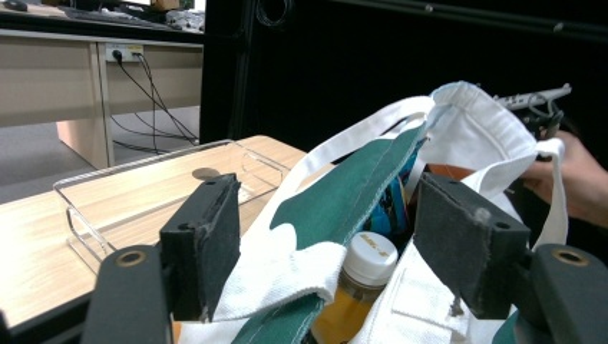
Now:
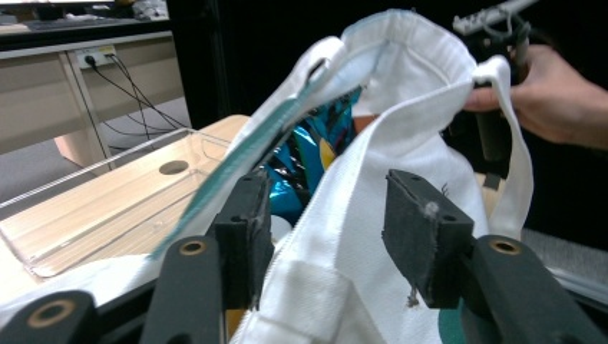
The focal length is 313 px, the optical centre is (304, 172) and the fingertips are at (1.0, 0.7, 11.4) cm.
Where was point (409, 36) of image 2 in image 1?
[469, 104]
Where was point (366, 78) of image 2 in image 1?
[426, 131]
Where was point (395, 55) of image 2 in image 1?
[453, 116]
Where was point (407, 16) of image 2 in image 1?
[472, 88]
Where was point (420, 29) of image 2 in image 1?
[480, 100]
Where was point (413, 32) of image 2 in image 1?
[474, 101]
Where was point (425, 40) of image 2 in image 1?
[483, 110]
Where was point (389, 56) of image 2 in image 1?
[448, 117]
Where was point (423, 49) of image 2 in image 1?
[480, 117]
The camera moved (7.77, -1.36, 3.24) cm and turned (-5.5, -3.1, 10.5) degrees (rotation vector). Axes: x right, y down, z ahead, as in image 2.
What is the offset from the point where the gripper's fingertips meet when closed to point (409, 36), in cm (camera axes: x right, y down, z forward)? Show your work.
Same point in image 1: (469, 104)
Lens distortion: small
Without the rotation = (469, 104) rotated by (5.5, 3.1, -10.5) degrees = (478, 37)
Shift in x = 478 − 409 = 69 px
Pixels from centre = 478 − 304 = 174 px
Depth = (focal length × move right − pixels from centre × move ahead) / shift = (313 × 7.77 − 174 × 3.24) / 69 = (2432.01 − 563.76) / 69 = 1868.25 / 69 = 27.1 cm
Right of the camera ≈ 9.2 cm
Down from the camera ≈ -11.9 cm
From the fingertips = (right, down, depth) − fingertips = (9.2, -11.9, 27.1) − (1.0, 0.7, 11.4) = (8.2, -12.6, 15.7) cm
Would closing now pinch that exact spot? no
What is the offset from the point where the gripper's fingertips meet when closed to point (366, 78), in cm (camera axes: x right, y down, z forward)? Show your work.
Same point in image 1: (426, 131)
Lens distortion: small
Without the rotation = (426, 131) rotated by (5.5, 3.1, -10.5) degrees = (436, 75)
Shift in x = 436 − 366 = 70 px
Pixels from centre = 436 − 304 = 132 px
Depth = (focal length × move right − pixels from centre × move ahead) / shift = (313 × 7.77 − 132 × 3.24) / 70 = (2432.01 − 427.68) / 70 = 2004.33 / 70 = 28.6 cm
Right of the camera = (x − centre x) × depth / focal length = (366 − 304) × 28.6 / 313 = 5.7 cm
Down from the camera = (y − centre y) × depth / focal length = (78 − 172) × 28.6 / 313 = -8.6 cm
From the fingertips = (right, down, depth) − fingertips = (5.7, -8.6, 28.6) − (1.0, 0.7, 11.4) = (4.7, -9.3, 17.2) cm
Would closing now pinch that exact spot? no
